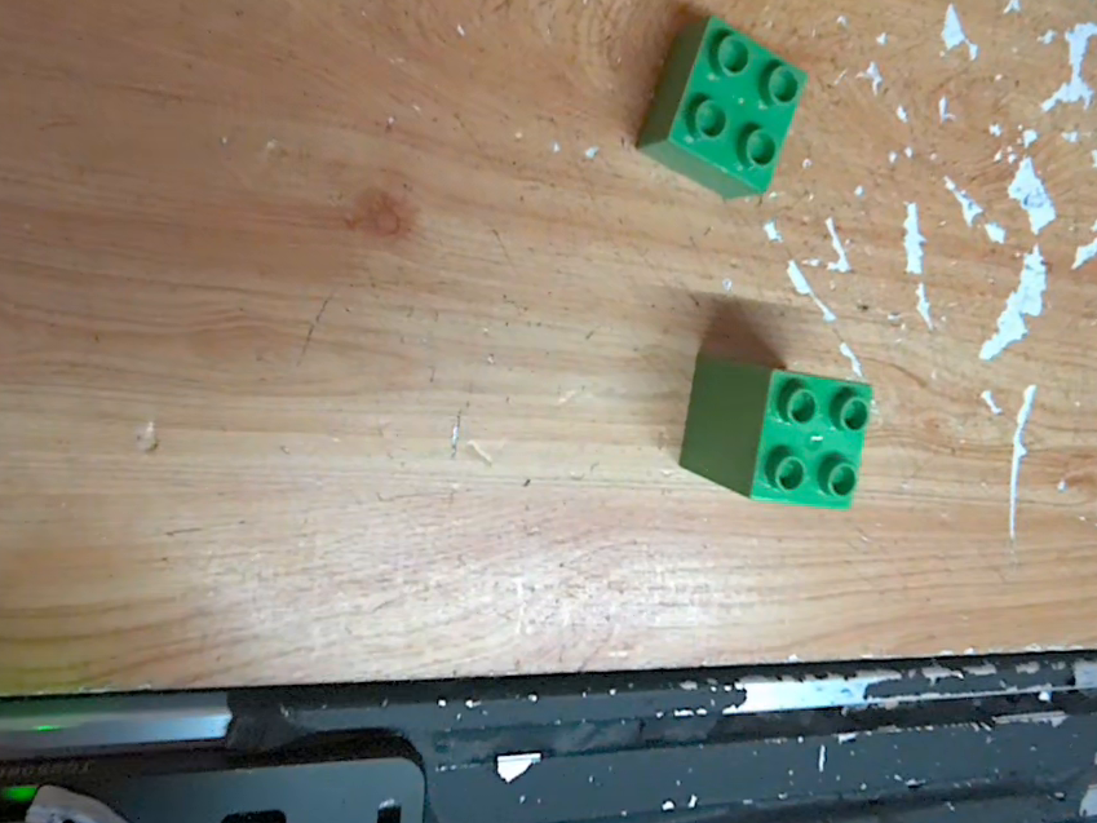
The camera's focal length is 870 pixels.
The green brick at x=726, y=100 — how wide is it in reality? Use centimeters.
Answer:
3.5
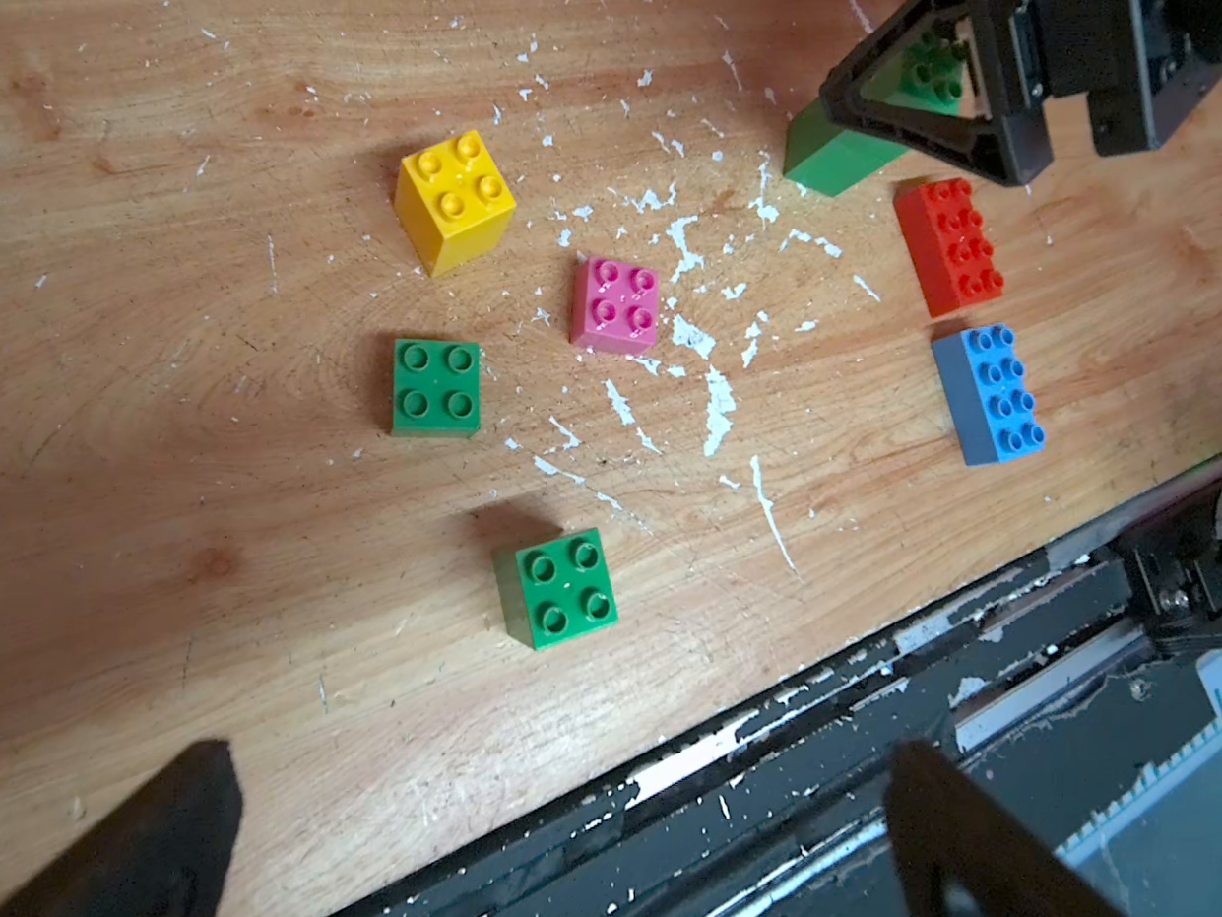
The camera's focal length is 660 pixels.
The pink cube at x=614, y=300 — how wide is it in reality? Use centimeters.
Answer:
3.5
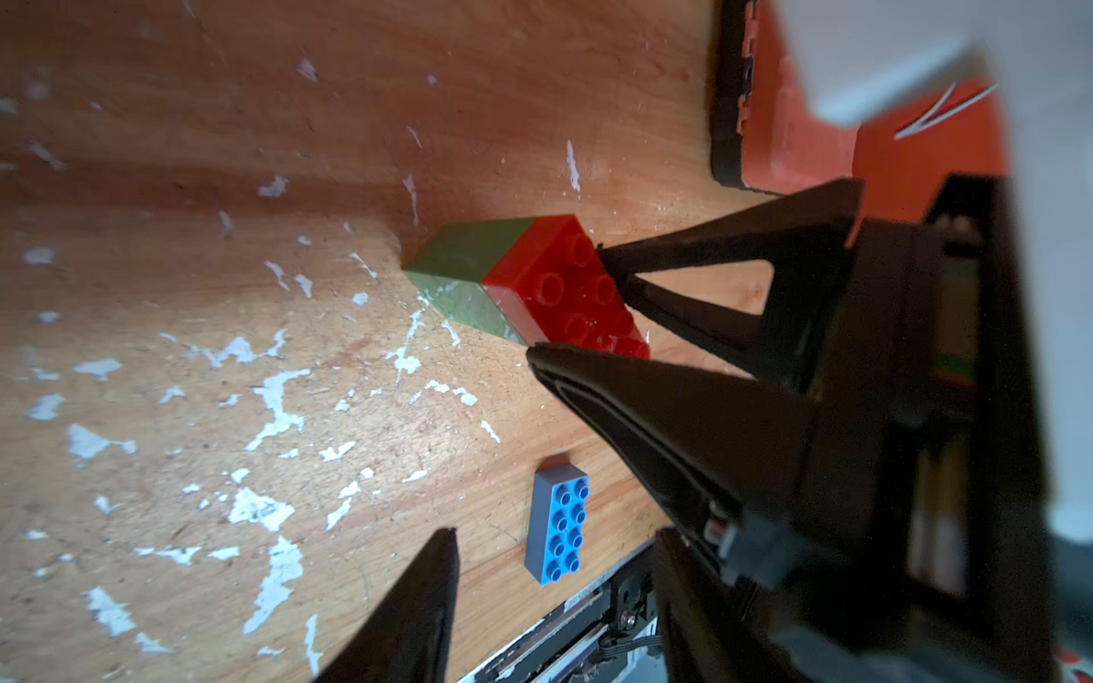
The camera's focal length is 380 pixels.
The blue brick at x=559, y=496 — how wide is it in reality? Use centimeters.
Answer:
3.6
